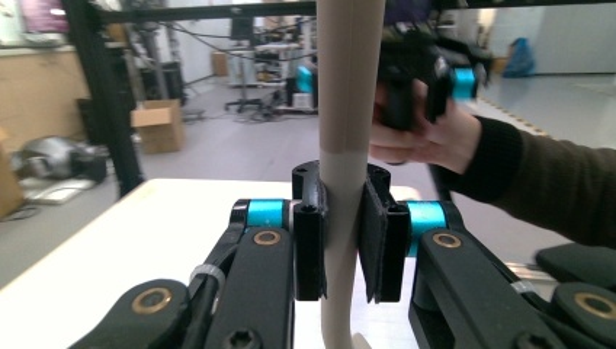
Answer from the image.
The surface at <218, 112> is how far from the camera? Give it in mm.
3558
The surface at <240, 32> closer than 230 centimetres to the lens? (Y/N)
N
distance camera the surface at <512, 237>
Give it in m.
1.519
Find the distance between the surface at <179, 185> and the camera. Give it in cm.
65.0
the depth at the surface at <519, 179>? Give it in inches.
11.8
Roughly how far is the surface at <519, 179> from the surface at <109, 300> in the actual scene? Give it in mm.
471
